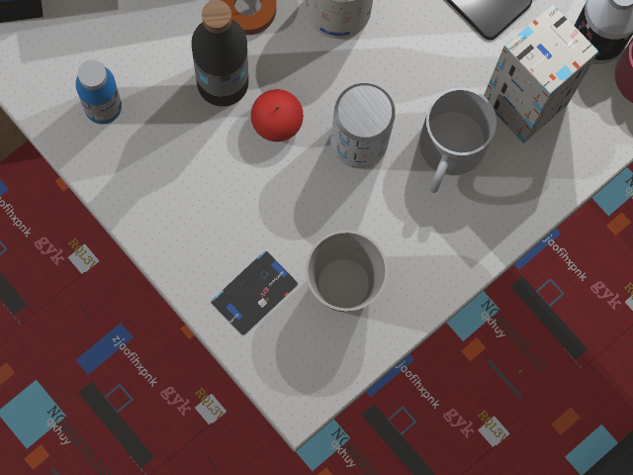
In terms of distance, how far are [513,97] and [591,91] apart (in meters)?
0.146

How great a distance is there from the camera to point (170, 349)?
283.4cm

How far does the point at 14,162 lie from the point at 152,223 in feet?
3.288

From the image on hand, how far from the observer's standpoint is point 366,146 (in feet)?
6.151

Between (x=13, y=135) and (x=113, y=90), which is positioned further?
(x=13, y=135)

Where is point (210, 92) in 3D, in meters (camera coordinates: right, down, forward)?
(-0.119, -0.162, 1.936)

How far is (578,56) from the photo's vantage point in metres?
1.799

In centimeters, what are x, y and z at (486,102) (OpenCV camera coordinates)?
(18.6, -14.8, 189.9)

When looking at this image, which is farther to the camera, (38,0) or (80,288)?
(80,288)

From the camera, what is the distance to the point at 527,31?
1804mm

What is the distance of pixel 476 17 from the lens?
2003 millimetres

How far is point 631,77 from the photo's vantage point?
193.9 cm

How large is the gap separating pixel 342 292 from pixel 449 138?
0.218m

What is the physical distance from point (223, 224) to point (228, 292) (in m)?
0.079

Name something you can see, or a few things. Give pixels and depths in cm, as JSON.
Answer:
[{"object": "bottle", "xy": [220, 55], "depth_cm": 182.6}, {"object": "can", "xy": [362, 125], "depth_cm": 185.4}]

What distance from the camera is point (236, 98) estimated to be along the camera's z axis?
6.454ft

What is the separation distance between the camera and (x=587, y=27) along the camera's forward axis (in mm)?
1924

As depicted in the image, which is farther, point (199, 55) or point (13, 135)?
point (13, 135)
